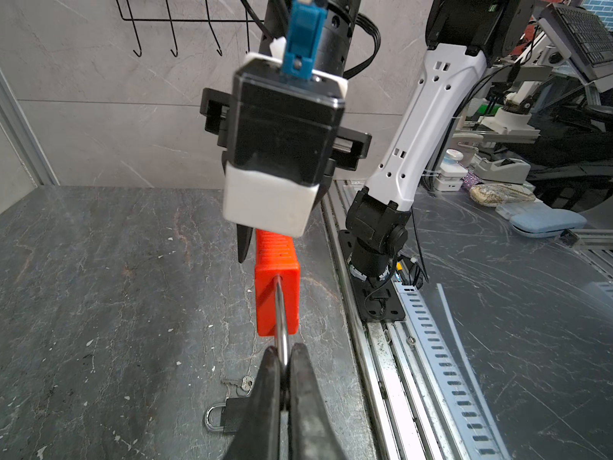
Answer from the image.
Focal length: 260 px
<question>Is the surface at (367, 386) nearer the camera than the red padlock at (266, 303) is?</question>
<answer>Nope.</answer>
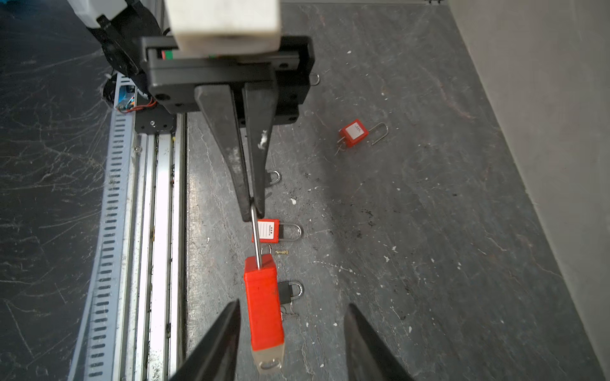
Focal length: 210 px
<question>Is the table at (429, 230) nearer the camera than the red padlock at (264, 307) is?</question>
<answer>Nope.</answer>
